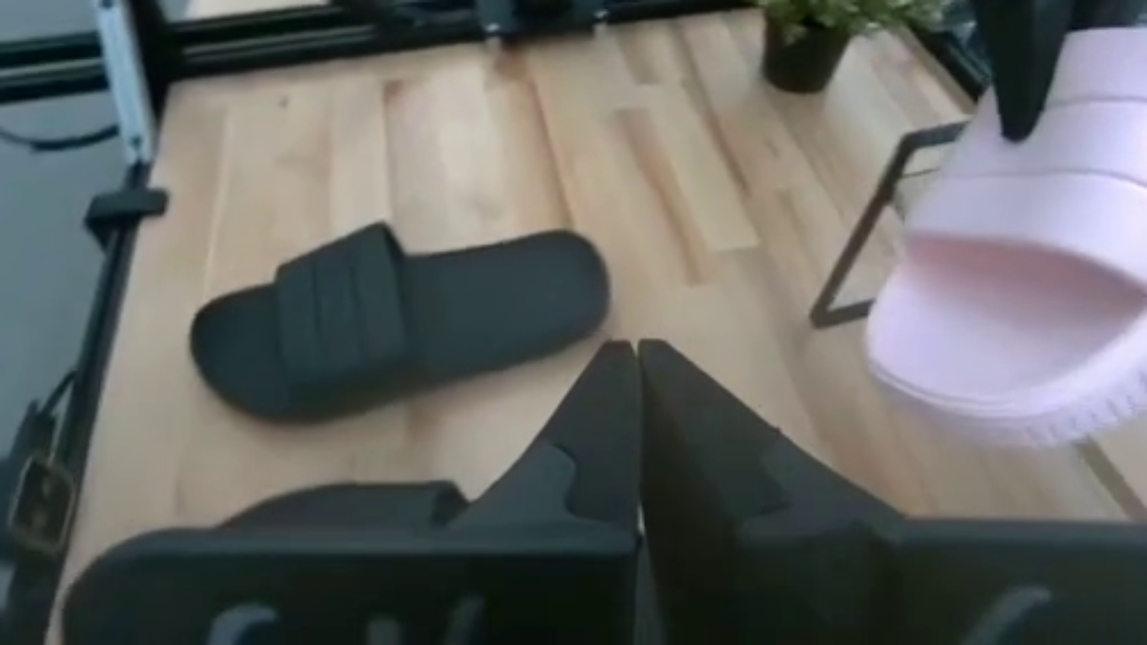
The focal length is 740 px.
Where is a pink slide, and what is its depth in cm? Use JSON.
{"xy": [1102, 236], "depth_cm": 19.8}
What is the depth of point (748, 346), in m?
0.507
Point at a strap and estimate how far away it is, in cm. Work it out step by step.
Position in the image: (339, 300)
Endpoints: (280, 335), (399, 289)
Apparent size = sqrt((399 - 280)^2 + (335 - 289)^2) = 128 px
Actual size: about 7.9 cm
Distance from the camera = focal length * actual size / apparent size = 740 * 7.9 / 128 = 45.7 cm
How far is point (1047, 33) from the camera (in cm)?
22.4
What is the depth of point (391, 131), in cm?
65.6
